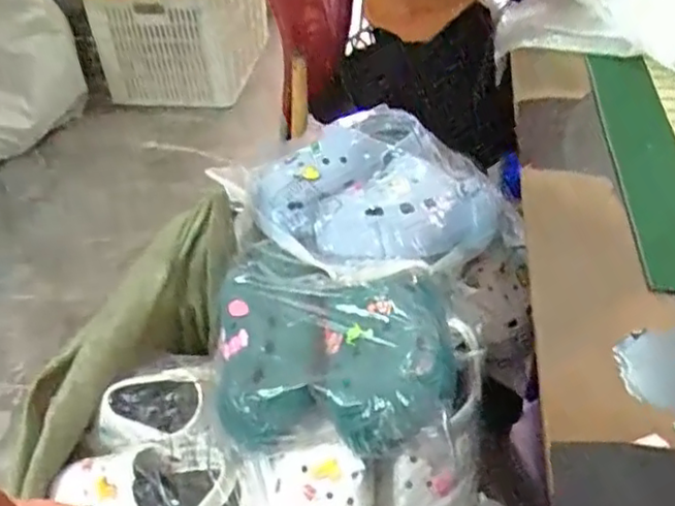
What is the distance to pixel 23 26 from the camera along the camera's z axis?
62.45 inches

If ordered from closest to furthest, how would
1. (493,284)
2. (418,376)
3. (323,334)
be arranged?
1. (418,376)
2. (323,334)
3. (493,284)

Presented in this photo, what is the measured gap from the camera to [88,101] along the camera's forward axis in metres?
1.910

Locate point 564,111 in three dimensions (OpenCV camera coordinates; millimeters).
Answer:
(294, -184, 893)

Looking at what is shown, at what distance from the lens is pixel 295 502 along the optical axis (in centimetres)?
69.8

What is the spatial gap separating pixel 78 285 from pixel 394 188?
1110mm

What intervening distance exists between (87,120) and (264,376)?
1518 millimetres

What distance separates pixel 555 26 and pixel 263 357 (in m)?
0.777

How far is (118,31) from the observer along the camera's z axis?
1.731 meters

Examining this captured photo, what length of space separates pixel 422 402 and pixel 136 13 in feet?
5.400

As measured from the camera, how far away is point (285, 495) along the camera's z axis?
2.305ft

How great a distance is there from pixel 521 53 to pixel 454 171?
0.972 ft

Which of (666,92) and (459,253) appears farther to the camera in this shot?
(666,92)

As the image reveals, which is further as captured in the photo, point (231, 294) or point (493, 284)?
point (493, 284)

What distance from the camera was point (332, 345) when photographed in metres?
0.667

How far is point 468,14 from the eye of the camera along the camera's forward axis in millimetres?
1207

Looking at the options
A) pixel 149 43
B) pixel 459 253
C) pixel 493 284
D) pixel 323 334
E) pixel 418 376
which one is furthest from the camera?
pixel 149 43

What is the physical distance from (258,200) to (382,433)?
33.8cm

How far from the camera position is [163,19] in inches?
72.61

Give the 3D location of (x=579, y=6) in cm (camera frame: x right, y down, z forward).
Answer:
(38.8, -39.5, 110.5)

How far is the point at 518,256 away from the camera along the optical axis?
905 millimetres

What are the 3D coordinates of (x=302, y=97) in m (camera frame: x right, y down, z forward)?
(-0.063, -0.285, 1.264)

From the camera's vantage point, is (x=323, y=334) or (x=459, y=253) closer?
(x=323, y=334)
